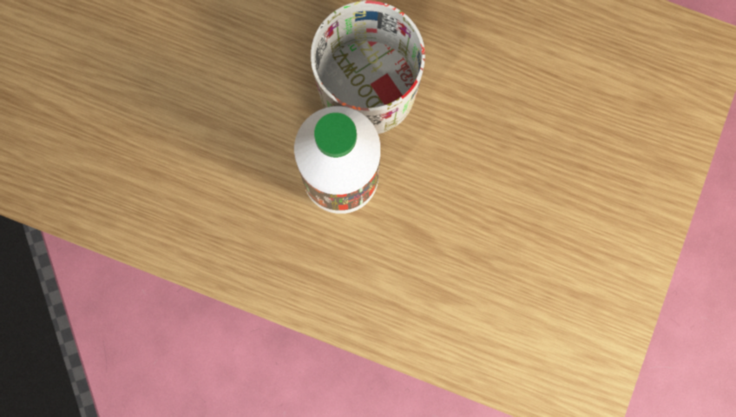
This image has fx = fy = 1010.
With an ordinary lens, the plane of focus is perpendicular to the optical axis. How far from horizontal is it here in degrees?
9
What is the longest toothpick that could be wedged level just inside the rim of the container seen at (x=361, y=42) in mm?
84
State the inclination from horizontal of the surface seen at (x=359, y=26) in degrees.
88
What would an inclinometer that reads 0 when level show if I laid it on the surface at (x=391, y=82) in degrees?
0
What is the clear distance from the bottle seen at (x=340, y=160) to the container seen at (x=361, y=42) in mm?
5
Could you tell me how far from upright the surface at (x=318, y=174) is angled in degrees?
31
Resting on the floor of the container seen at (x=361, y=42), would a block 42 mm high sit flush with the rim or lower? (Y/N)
Y
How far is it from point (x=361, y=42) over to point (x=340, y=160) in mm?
187
